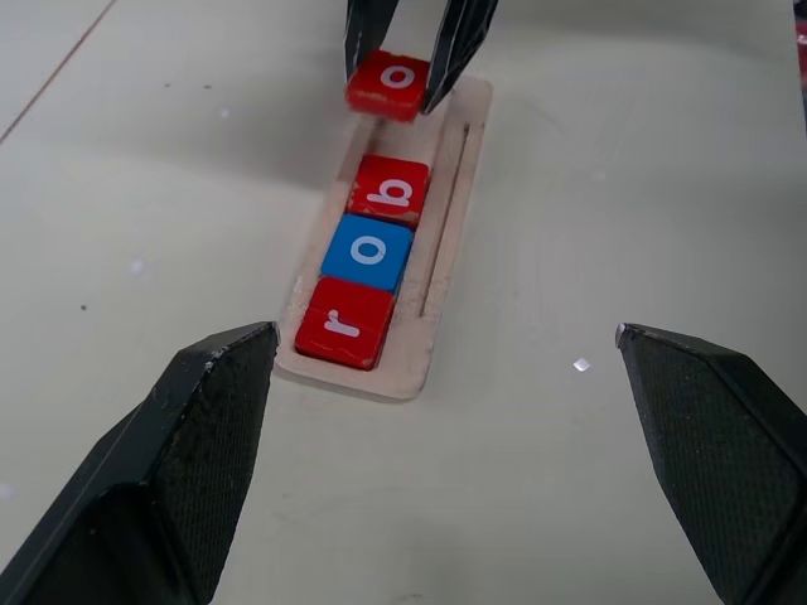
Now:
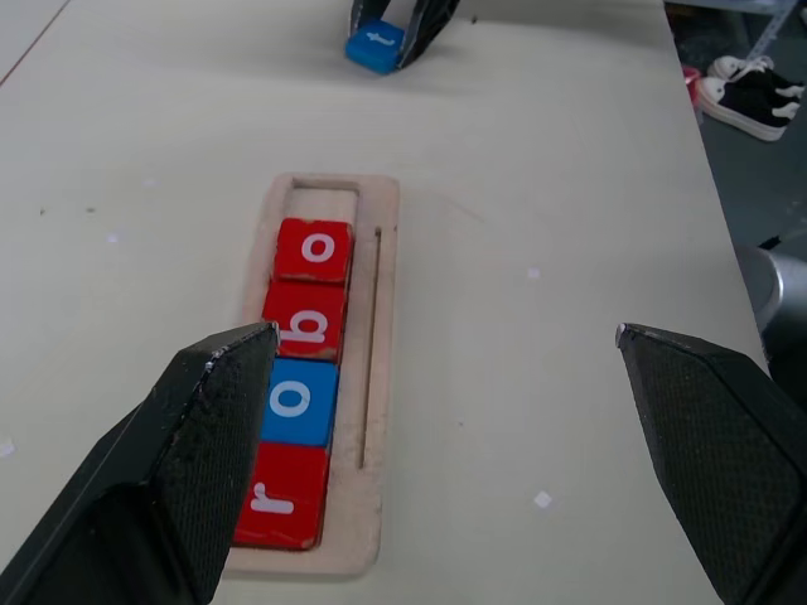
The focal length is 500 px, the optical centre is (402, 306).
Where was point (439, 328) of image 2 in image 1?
[509, 216]
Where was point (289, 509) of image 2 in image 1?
[355, 334]
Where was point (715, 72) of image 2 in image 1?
out of view
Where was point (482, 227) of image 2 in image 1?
[565, 136]
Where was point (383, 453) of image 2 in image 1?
[442, 308]
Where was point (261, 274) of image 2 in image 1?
[356, 148]
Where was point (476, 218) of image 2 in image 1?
[560, 127]
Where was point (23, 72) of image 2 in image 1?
out of view
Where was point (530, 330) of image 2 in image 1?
[594, 232]
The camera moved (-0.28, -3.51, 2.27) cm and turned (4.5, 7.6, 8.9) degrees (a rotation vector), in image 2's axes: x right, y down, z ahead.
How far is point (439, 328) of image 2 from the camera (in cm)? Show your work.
In image 1: (509, 216)
Lens distortion: small
With the camera's turn undone = (509, 216) rotated by (-4.5, -7.6, -8.9) degrees = (429, 247)
Shift in y = 247 - 328 = -81 px
Pixels from centre = 247 - 306 = -59 px
Depth = (focal length · move down - pixels from centre · move ahead) / shift = (500 · (-3.51) - (-59) · 2.27) / (-81) = (-1755 - (-133.93)) / (-81) = -1621.07 / (-81) = 20.0 cm
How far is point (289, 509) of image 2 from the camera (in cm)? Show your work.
In image 1: (355, 334)
Lens distortion: small
With the camera's turn undone = (355, 334) rotated by (-4.5, -7.6, -8.9) degrees = (295, 387)
Shift in y = 387 - 509 = -122 px
Pixels from centre = 387 - 306 = 81 px
Depth = (focal length · move down - pixels from centre · move ahead) / shift = (500 · (-3.51) - 81 · 2.27) / (-122) = (-1755 - 183.87) / (-122) = -1938.87 / (-122) = 15.9 cm
